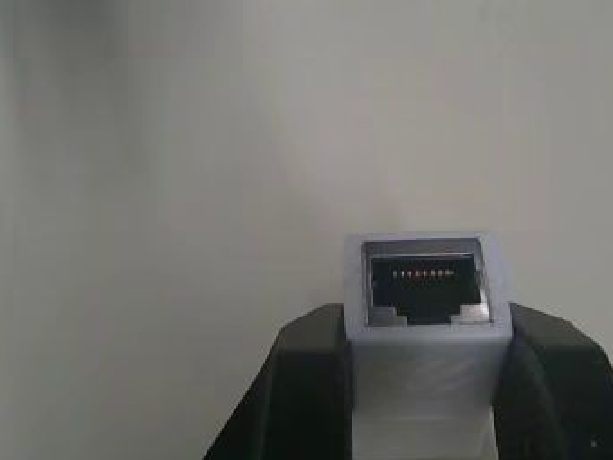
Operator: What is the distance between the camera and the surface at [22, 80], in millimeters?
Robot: 147 millimeters
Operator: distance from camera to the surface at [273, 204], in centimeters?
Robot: 13.2 centimeters
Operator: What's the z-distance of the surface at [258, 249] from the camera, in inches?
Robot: 5.0 inches
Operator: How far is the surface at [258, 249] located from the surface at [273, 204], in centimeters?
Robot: 0.9 centimeters
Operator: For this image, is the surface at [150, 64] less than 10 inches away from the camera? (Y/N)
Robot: Y
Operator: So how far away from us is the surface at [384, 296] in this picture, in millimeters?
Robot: 87 millimeters
